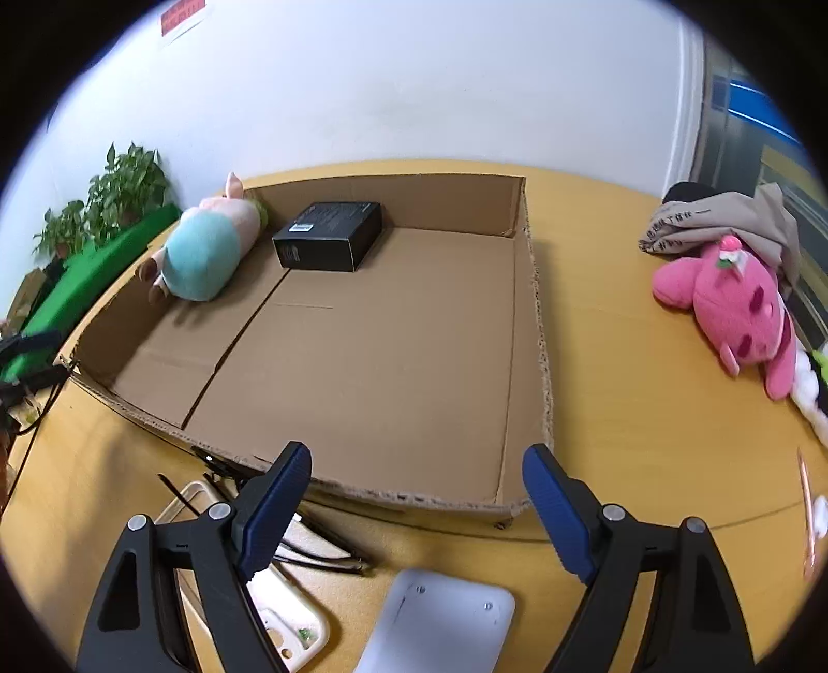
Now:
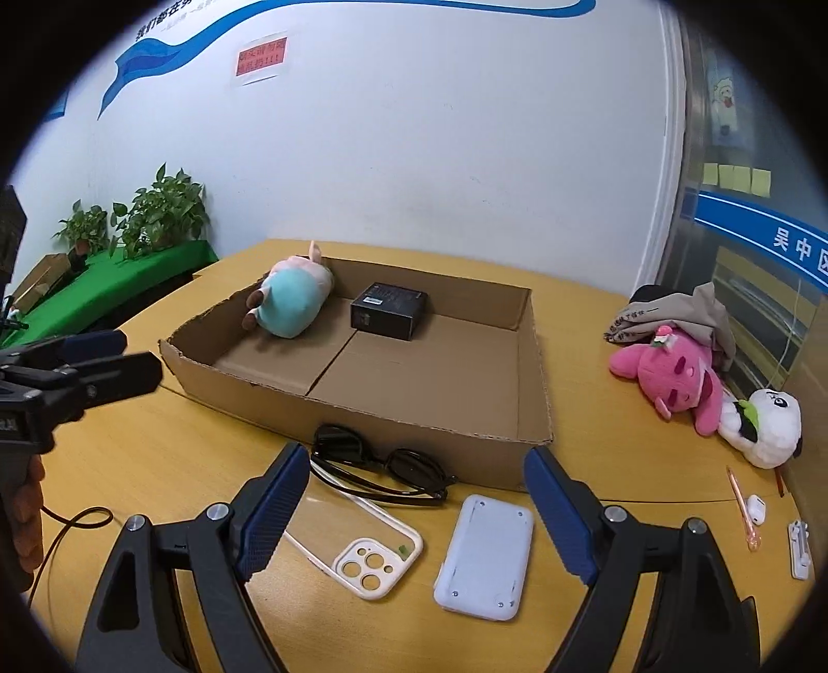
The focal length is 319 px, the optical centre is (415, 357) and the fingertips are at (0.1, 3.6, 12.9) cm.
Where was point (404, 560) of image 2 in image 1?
[306, 648]
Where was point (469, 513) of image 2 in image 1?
[396, 605]
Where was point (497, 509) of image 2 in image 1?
[445, 598]
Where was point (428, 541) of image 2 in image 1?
[344, 623]
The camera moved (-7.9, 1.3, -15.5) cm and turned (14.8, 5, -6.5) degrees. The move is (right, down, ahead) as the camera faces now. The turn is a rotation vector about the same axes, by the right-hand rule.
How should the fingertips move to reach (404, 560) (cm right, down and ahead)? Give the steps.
Same point in image 1: (306, 648)
Lens distortion: too large to triangulate
Estimated depth ≈ 22.2 cm
Right of the camera ≈ -0.8 cm
Down from the camera ≈ 16.5 cm
From the fingertips = (right, down, depth) - fingertips = (-0.8, 16.5, 22.2) - (0.1, 3.6, 12.9) = (-0.9, 12.9, 9.3) cm
Is that point where the fingertips would close? no
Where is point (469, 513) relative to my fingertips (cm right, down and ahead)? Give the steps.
Same point in image 1: (396, 605)
Lens distortion: too large to triangulate
Estimated depth ≈ 24.1 cm
Right of the camera ≈ 4.5 cm
Down from the camera ≈ 13.0 cm
From the fingertips = (right, down, depth) - fingertips = (4.5, 13.0, 24.1) - (0.1, 3.6, 12.9) = (4.4, 9.4, 11.2) cm
Is that point where the fingertips would close? no
